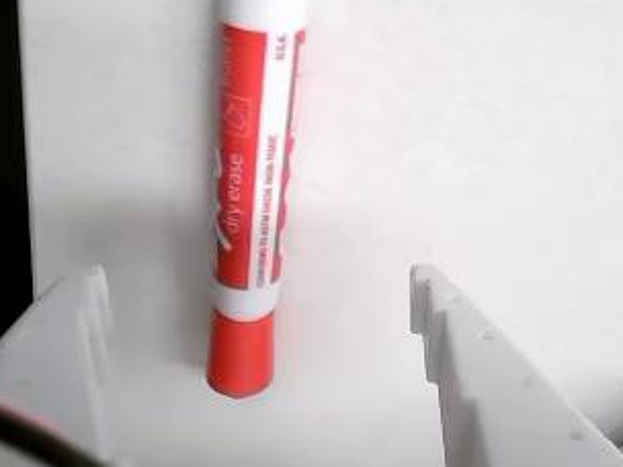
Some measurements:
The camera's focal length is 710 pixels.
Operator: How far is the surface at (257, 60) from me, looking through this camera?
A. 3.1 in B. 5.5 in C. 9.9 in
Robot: B
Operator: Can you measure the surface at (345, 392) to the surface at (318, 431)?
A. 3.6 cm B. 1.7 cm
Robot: B
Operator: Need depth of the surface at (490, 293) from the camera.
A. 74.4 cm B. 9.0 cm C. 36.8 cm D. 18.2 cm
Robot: D
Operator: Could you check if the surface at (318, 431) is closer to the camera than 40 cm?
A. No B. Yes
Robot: B
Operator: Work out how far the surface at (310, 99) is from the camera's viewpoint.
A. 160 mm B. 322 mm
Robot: A
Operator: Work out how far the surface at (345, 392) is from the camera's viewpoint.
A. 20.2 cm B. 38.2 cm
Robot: A
